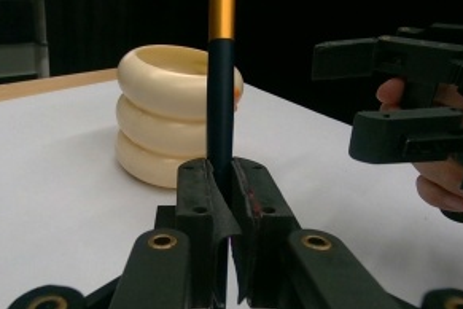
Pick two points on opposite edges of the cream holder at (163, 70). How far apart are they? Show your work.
True size ≈ 12.5 cm
Opposite edges: (158, 185), (164, 45)
Apparent size = √((164 − 158)² + (185 − 45)²) = 140 px
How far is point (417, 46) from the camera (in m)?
0.204
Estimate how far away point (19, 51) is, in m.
1.646
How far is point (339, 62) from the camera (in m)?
0.234
